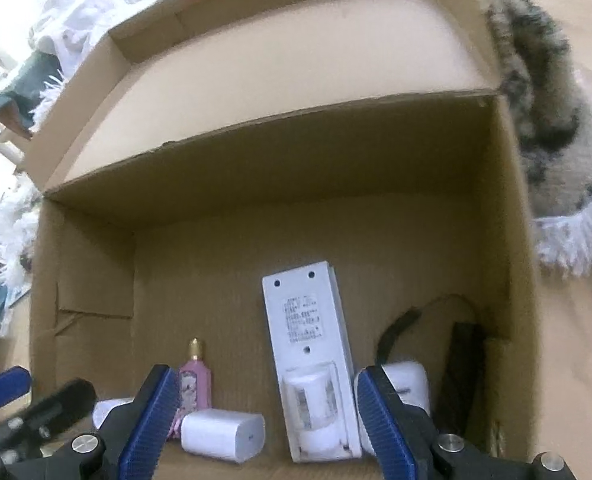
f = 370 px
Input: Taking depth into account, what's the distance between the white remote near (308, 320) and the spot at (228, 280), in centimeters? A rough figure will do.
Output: 8 centimeters
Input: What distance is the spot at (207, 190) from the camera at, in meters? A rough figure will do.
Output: 0.23 meters
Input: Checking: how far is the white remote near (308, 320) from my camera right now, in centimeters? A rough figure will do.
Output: 21 centimeters
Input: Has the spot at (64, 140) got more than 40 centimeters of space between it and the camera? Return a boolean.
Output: false
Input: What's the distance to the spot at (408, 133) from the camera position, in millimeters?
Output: 161 millimeters
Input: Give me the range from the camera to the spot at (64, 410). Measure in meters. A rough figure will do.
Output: 0.12 meters
